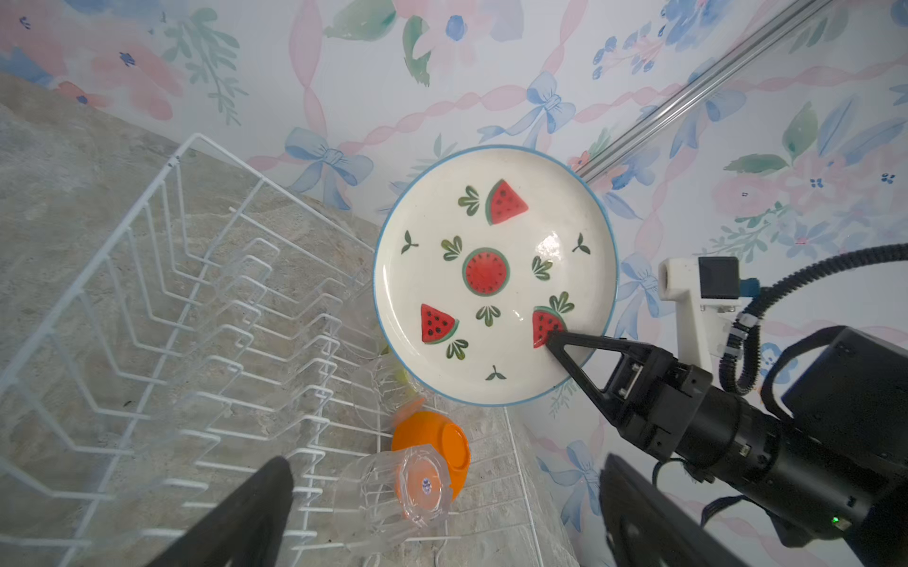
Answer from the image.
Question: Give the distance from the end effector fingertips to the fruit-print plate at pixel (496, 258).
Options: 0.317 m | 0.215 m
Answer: 0.215 m

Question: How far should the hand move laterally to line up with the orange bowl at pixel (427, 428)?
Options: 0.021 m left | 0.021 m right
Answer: 0.021 m left

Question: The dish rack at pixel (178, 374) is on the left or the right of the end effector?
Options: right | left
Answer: left

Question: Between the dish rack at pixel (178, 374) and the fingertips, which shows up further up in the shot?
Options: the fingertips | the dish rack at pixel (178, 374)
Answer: the dish rack at pixel (178, 374)

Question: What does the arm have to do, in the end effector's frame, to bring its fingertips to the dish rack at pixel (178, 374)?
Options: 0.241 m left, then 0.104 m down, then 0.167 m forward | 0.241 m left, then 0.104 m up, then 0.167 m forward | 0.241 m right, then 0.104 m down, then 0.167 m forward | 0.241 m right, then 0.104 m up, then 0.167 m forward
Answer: 0.241 m left, then 0.104 m down, then 0.167 m forward

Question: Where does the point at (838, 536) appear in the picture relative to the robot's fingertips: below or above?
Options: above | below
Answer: below

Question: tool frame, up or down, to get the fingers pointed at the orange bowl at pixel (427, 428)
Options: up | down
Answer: down

